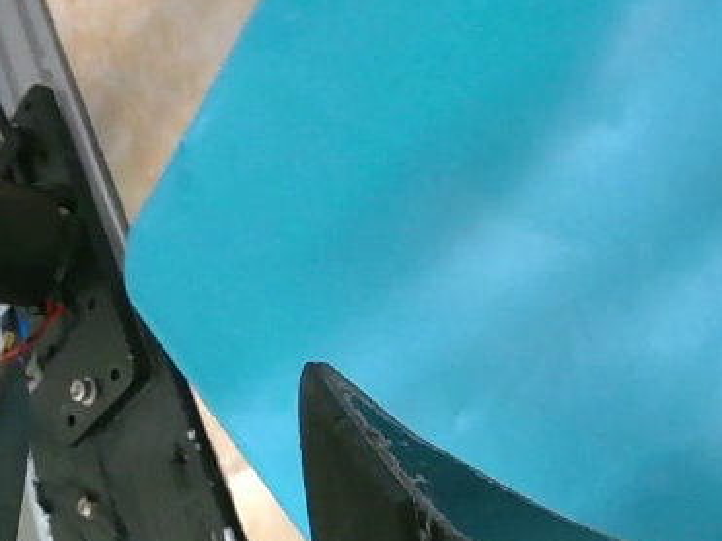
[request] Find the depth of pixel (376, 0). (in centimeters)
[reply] 22.5
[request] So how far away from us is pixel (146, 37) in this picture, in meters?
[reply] 0.400
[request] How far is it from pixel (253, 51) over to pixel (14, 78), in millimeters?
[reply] 294
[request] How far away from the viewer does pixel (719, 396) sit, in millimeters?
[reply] 163
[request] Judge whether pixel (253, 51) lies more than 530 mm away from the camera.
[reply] no
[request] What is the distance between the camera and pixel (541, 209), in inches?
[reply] 7.4
